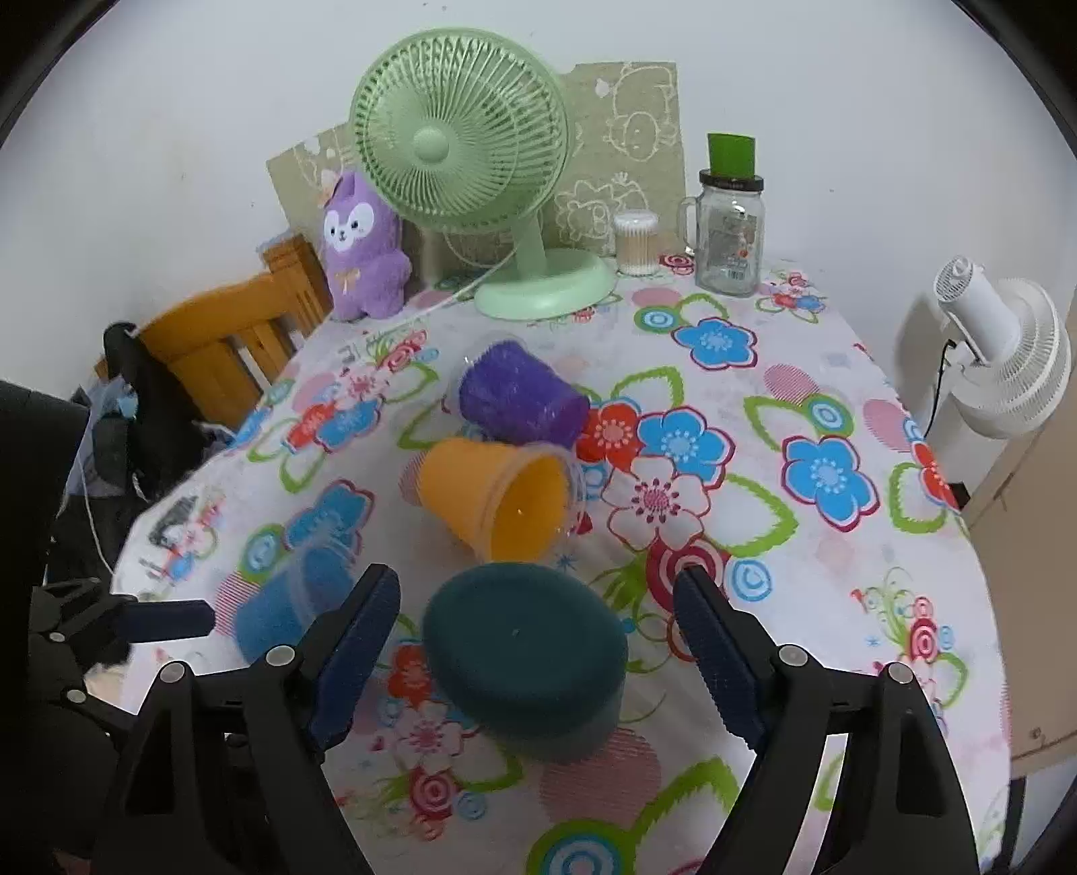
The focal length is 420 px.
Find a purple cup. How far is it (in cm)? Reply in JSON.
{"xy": [517, 397], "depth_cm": 26.7}
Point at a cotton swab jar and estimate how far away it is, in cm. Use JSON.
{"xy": [637, 242], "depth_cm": 44.1}
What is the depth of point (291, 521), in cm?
30.2
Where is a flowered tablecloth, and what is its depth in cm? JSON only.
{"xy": [827, 593], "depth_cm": 18.9}
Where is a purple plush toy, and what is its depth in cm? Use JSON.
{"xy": [360, 245], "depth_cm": 45.2}
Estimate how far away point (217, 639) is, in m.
0.23
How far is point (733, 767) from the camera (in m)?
0.14
